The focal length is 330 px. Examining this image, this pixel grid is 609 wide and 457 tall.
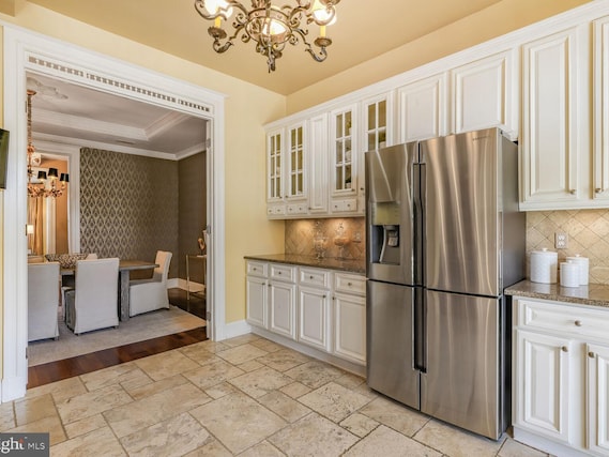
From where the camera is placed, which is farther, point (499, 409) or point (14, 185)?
point (14, 185)

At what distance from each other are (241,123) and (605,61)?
338 cm

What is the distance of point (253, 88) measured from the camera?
4.22 metres

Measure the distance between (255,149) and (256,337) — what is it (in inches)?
91.0

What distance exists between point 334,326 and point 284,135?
230 cm

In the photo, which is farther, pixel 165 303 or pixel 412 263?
pixel 165 303

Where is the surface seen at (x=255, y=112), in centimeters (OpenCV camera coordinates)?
(-62, -146, 425)

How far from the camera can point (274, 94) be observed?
14.7ft

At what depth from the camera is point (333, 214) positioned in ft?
11.3

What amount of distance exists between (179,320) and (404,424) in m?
3.53

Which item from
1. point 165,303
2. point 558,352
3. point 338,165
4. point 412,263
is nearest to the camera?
point 558,352

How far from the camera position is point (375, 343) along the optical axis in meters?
2.52

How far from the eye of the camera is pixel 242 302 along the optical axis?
4109 mm

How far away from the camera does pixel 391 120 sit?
287 cm

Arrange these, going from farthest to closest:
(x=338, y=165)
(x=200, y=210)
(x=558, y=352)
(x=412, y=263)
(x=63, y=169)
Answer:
(x=63, y=169)
(x=200, y=210)
(x=338, y=165)
(x=412, y=263)
(x=558, y=352)

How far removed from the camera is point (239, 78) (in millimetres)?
4059

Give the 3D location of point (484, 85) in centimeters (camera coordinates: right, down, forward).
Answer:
(129, -103, 234)

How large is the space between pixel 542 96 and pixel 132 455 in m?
3.32

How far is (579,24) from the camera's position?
1948 mm

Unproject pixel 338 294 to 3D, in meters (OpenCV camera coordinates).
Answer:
(0.31, 0.60, 3.01)

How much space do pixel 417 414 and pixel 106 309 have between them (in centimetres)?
388

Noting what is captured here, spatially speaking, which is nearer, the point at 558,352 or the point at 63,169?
the point at 558,352

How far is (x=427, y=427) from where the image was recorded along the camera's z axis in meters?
2.13
